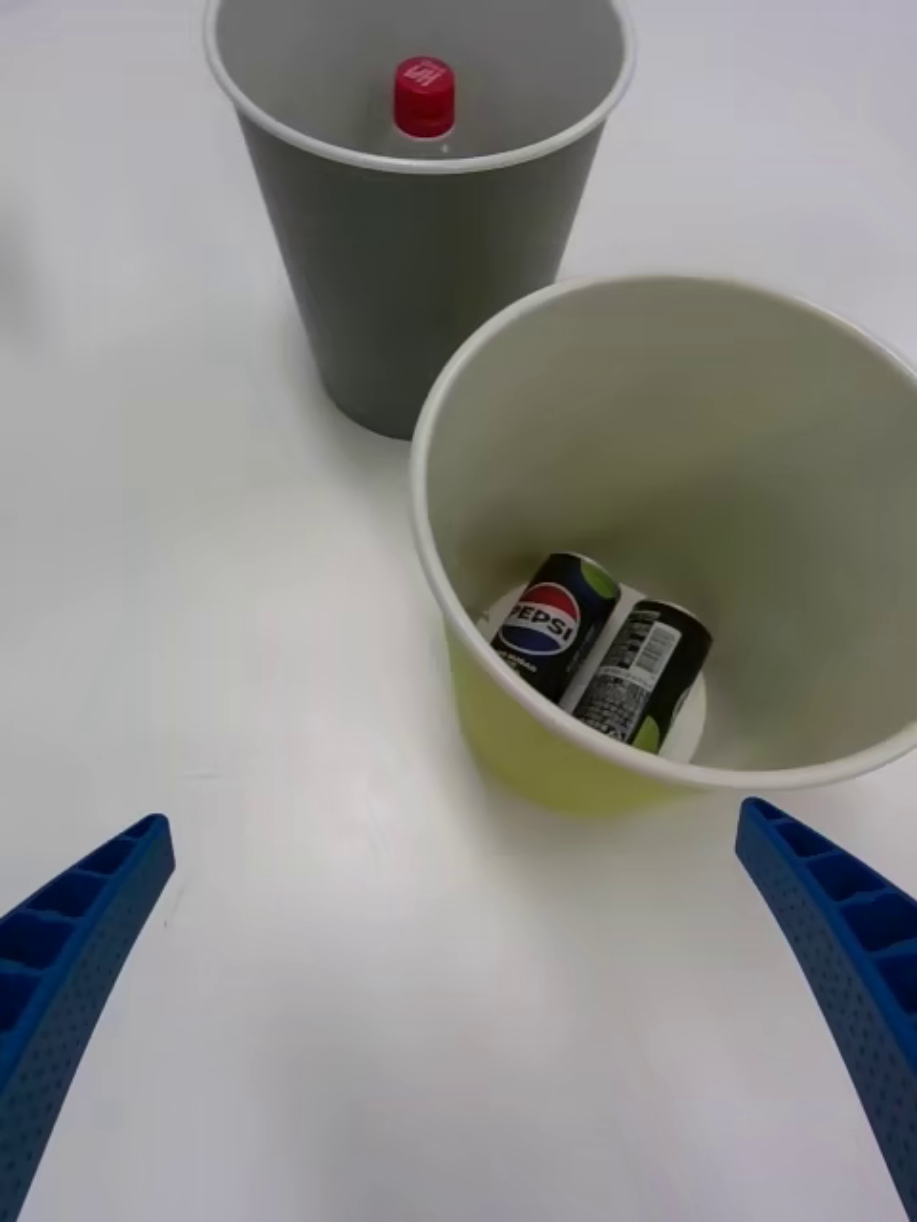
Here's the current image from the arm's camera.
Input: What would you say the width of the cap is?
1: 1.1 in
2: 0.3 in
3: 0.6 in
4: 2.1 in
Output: 1
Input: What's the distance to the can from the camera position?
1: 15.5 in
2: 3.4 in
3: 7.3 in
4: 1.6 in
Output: 1
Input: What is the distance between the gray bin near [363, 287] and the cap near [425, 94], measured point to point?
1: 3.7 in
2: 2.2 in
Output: 1
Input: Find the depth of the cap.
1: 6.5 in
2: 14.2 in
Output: 2
